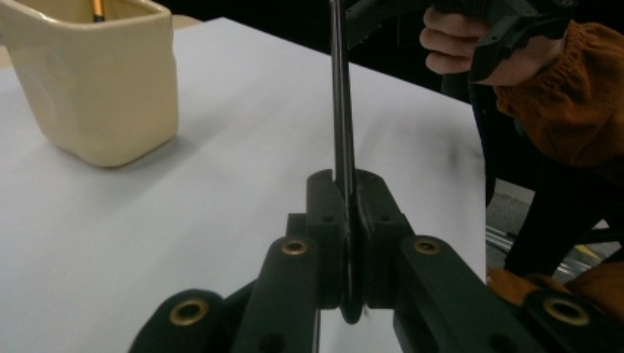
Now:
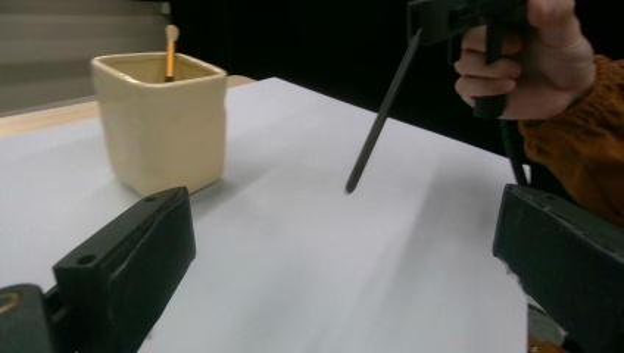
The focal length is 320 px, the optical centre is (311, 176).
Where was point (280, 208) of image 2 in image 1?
[245, 164]
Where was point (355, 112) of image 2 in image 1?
[315, 57]
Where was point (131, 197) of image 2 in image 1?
[73, 163]
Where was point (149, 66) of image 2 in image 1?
[69, 2]
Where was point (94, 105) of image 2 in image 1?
[4, 51]
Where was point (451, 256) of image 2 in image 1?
[418, 202]
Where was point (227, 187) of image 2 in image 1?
[184, 145]
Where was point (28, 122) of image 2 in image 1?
out of view
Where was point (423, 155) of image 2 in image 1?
[386, 101]
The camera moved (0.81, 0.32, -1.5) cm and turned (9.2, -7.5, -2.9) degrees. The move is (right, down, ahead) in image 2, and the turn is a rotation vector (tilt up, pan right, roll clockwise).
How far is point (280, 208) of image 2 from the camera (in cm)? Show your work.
Match in image 1: (245, 164)
Lens distortion: small
With the camera's turn undone = (245, 164) rotated by (-9.2, 7.5, 2.9) degrees = (287, 213)
Shift in x = 287 - 280 = 7 px, too small to triangulate
Estimated depth ≈ 30.6 cm
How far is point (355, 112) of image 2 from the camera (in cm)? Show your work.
Match in image 1: (315, 57)
Lens distortion: small
With the camera's turn undone = (315, 57) rotated by (-9.2, 7.5, 2.9) degrees = (361, 113)
Shift in x = 361 - 355 = 6 px, too small to triangulate
Estimated depth ≈ 57.2 cm
